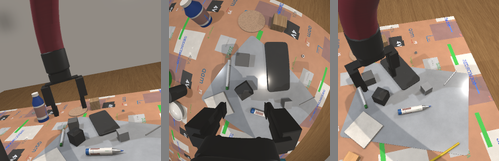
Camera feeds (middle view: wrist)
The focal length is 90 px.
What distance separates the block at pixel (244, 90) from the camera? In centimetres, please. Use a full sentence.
The block at pixel (244, 90) lies at roughly 24.2 cm from the camera.
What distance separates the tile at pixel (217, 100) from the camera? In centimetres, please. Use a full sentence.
The tile at pixel (217, 100) lies at roughly 28.0 cm from the camera.
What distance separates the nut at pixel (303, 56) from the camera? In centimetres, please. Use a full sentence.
The nut at pixel (303, 56) lies at roughly 26.3 cm from the camera.
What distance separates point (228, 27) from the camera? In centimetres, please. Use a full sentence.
Point (228, 27) lies at roughly 25.2 cm from the camera.
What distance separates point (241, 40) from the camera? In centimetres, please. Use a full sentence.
Point (241, 40) lies at roughly 26.0 cm from the camera.
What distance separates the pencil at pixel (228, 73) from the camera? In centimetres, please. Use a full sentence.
The pencil at pixel (228, 73) lies at roughly 26.6 cm from the camera.
